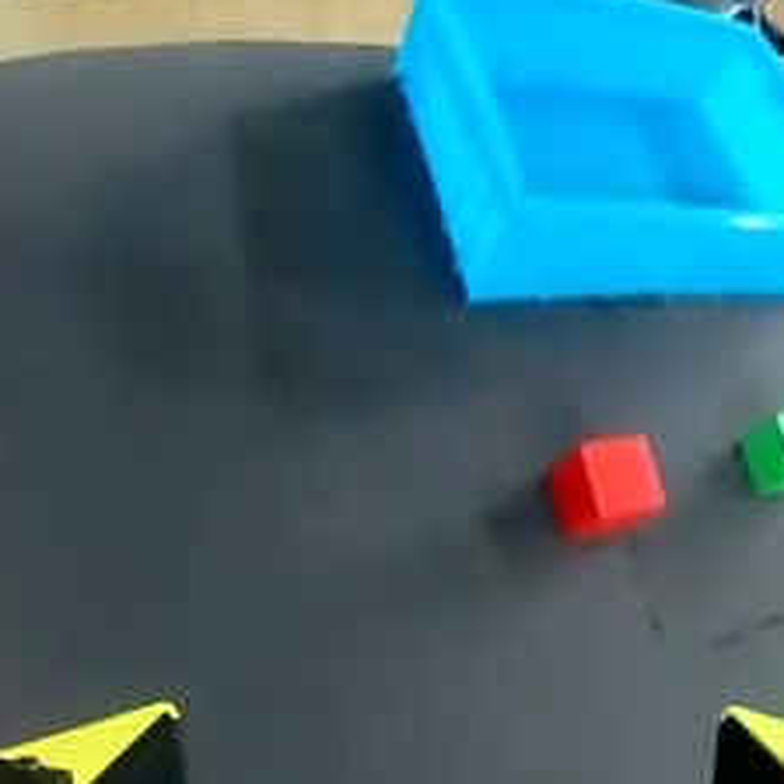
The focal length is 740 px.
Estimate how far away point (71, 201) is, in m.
0.285
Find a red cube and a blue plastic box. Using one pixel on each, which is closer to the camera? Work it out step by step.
Red cube: at (603, 488), depth ≈ 26.6 cm
Blue plastic box: at (617, 145), depth ≈ 38.5 cm
Comparison: 26.6 < 38.5
Answer: red cube
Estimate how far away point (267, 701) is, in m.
0.232
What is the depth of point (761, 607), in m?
0.298
